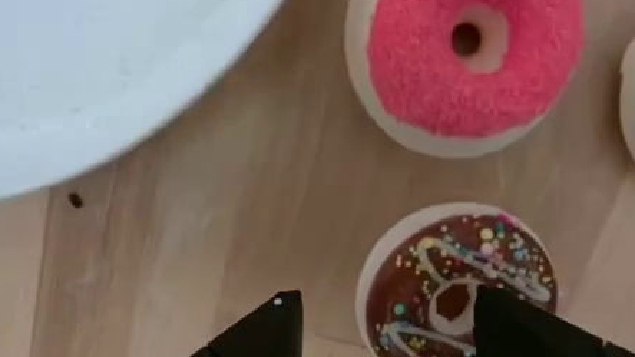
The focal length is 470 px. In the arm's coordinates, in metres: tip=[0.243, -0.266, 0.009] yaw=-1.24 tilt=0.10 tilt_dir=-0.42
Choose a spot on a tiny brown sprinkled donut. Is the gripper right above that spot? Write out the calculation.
Tiny brown sprinkled donut: at (456, 297)
Going straight down, the gripper lands at: (384, 299)
Gap right in the image ≈ 0.016 m
Gap up in the image ≈ 0.002 m
Image right, in the arm's axes = (cos(yaw), sin(yaw)) = (cos(-1.24), sin(-1.24)) = (0.325, -0.946)
Image up, in the arm's axes = (-sin(yaw), cos(yaw)) = (0.946, 0.325)
Move = gap right * image right + gap up * image up = 0.016 * (0.325, -0.946) + 0.002 * (0.946, 0.325) = (0.007, -0.014) m
Goal = tip + move = (0.243, -0.266) + (0.007, -0.014) = (0.250, -0.280) m
Distance to move = sqrt(0.007^2 + (-0.014)^2) = 0.016 m
Lined up (within 0.02 m)? 0.016 < 0.02, so yes
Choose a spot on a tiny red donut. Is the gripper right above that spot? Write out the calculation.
Tiny red donut: at (468, 42)
Going straight down, the gripper lands at: (384, 299)
Gap right in the image ≈ 0.018 m
Gap up in the image ≈ 0.057 m
Image right, in the arm's axes = (cos(yaw), sin(yaw)) = (cos(-1.24), sin(-1.24)) = (0.325, -0.946)
Image up, in the arm's axes = (-sin(yaw), cos(yaw)) = (0.946, 0.325)
Move = gap right * image right + gap up * image up = 0.018 * (0.325, -0.946) + 0.057 * (0.946, 0.325) = (0.060, 0.001) m
Goal = tip + move = (0.243, -0.266) + (0.060, 0.001) = (0.303, -0.265) m
Distance to move = sqrt(0.060^2 + 0.001^2) = 0.060 m
Lined up (within 0.02 m)? 0.060 >= 0.02, so no
